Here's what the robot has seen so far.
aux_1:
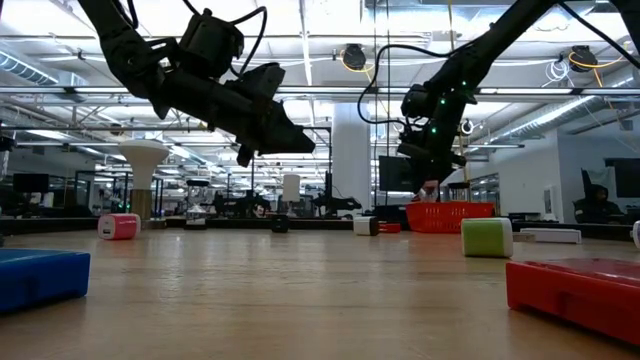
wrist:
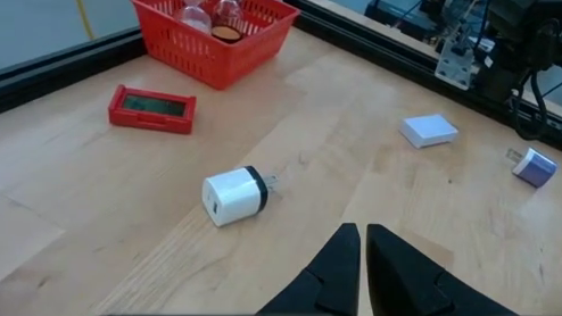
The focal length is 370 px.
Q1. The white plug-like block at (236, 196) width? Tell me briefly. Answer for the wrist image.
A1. It's about 3.2 centimeters across.

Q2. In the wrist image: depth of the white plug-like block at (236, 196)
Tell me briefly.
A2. Around 23.6 centimeters.

